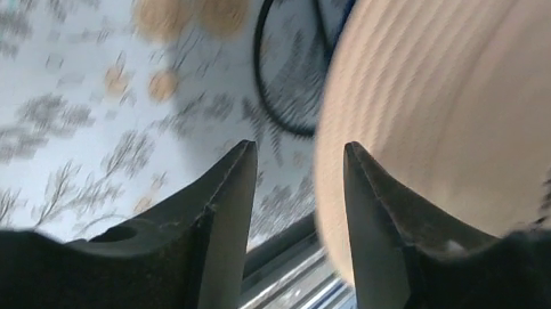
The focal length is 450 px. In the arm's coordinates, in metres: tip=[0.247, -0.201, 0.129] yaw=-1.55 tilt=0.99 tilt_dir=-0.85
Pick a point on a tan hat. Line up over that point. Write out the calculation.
Tan hat: at (500, 72)
Going straight down, the gripper lands at: (122, 82)
Error right in the picture: about 0.093 m
Error up in the picture: about 0.014 m
Picture right, in the arm's axes = (cos(yaw), sin(yaw)) = (cos(-1.55), sin(-1.55)) = (0.021, -1.000)
Picture up, in the arm's axes = (-sin(yaw), cos(yaw)) = (1.000, 0.021)
Move = error right * picture right + error up * picture up = 0.093 * (0.021, -1.000) + 0.014 * (1.000, 0.021) = (0.016, -0.093) m
Target = tip + move = (0.247, -0.201) + (0.016, -0.093) = (0.263, -0.294) m
Distance to move = sqrt(0.016^2 + (-0.093)^2) = 0.094 m
Lined up before the move (within 0.02 m)? 0.094 >= 0.02, so no
